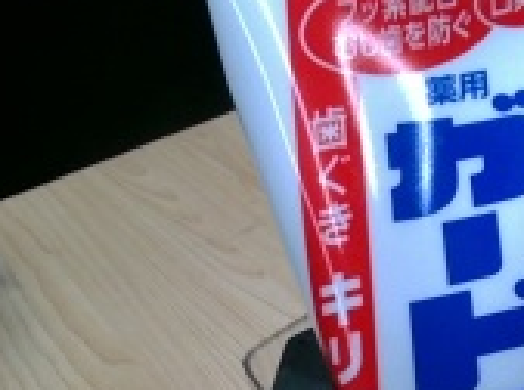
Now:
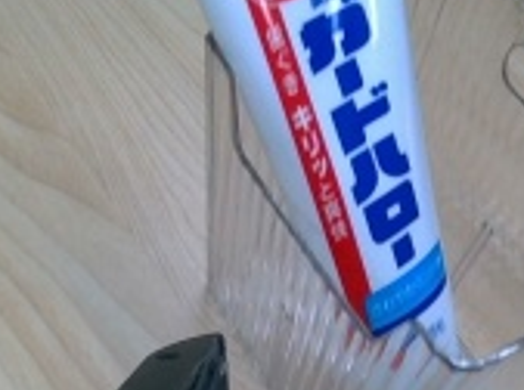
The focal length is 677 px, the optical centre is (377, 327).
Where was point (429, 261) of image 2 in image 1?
moved
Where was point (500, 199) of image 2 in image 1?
out of view
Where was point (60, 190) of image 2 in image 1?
out of view
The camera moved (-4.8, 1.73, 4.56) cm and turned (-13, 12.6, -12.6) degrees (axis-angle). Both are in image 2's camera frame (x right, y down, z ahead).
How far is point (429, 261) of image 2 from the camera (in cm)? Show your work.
Match in image 1: it moved, so can't triangulate
Estimated depth ~ 20.2 cm
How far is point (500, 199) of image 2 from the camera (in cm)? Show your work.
Match in image 1: out of view, so can't triangulate
Estimated depth ~ 22.2 cm
